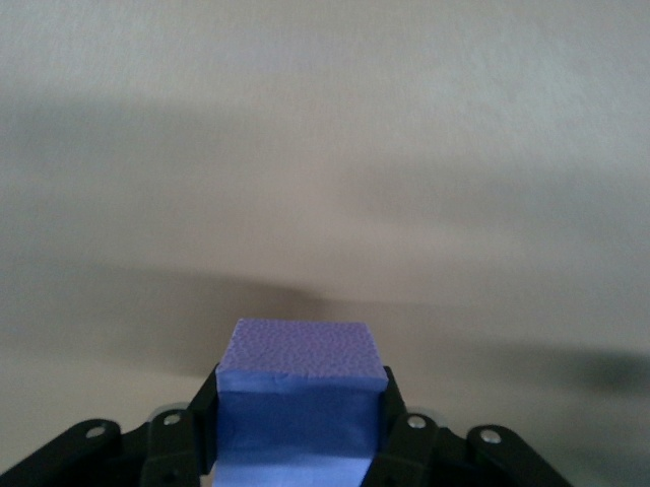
In camera coordinates, pixel (x=620, y=47) has a depth of 18.9 cm.
Pixel (x=370, y=398) appears at a camera distance of 12.3 cm.
Seen from the camera, pixel (x=440, y=225) lies at a depth of 21.6 cm.
The straight-line distance between pixel (x=354, y=53) and pixel (x=129, y=327) is 19.6 cm.
For pixel (x=222, y=362) versus pixel (x=129, y=327), the deeper object is pixel (x=129, y=327).
The depth of pixel (x=606, y=169) is 20.8 cm.
Pixel (x=354, y=53) has a depth from the camera of 18.7 cm.
The distance of pixel (x=620, y=47) from pixel (x=370, y=398) is about 20.4 cm.
